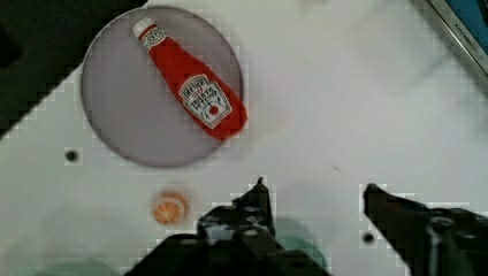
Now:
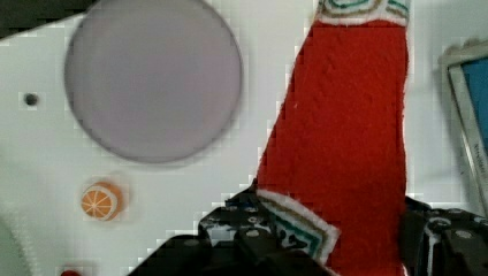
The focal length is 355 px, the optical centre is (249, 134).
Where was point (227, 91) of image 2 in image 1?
[205, 147]
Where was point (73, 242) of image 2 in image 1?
out of view
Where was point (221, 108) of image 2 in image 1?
[206, 163]
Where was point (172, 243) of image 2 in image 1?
on the gripper
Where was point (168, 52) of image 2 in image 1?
[143, 138]
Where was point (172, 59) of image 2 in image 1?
[148, 142]
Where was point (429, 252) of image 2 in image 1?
on the gripper
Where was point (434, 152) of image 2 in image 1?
[394, 119]
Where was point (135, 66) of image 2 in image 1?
[121, 161]
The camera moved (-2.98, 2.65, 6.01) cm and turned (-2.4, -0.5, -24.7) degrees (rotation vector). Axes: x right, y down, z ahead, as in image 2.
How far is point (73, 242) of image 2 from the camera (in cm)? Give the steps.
Same point in image 1: out of view, so can't triangulate
Estimated depth ≈ 49.0 cm
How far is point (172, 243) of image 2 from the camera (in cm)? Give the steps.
Same point in image 1: it moves with the camera, so can't triangulate
Estimated depth ≈ 10.3 cm
